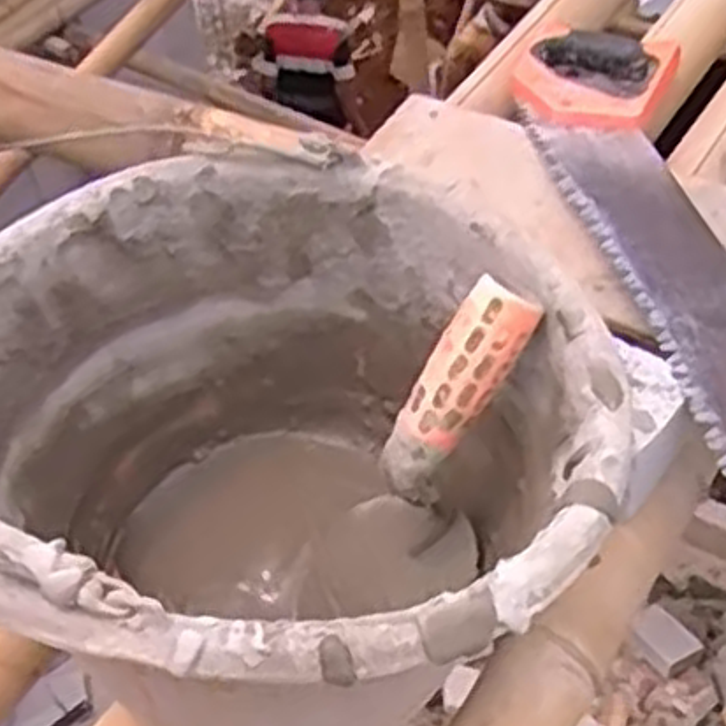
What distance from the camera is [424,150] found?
0.807 meters

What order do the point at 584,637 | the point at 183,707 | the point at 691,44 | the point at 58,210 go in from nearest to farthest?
the point at 183,707, the point at 58,210, the point at 584,637, the point at 691,44

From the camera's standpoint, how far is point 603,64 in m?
0.870

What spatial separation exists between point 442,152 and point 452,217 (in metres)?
0.316

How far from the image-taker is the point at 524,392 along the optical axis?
1.629 ft

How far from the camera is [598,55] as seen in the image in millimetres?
870

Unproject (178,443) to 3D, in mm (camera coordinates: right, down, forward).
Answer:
(-99, 44, 602)

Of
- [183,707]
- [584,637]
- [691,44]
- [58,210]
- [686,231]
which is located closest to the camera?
[183,707]

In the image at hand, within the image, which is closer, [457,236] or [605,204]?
[457,236]

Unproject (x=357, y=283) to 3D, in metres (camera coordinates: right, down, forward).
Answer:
(-0.003, -0.037, 0.544)

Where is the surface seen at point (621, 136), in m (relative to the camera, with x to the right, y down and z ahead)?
(0.174, -0.151, 0.781)

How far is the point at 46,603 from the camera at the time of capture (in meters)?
0.361

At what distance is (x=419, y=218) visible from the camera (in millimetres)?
510

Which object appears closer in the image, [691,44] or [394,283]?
[394,283]

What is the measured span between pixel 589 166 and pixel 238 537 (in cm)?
36.7

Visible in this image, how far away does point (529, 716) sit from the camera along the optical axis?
53.0 cm

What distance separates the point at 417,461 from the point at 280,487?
120mm

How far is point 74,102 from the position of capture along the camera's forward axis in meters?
1.176

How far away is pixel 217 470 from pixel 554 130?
0.358 m

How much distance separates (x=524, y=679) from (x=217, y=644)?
0.756 feet

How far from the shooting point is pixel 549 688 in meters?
0.537

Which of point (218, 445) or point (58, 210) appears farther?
point (218, 445)
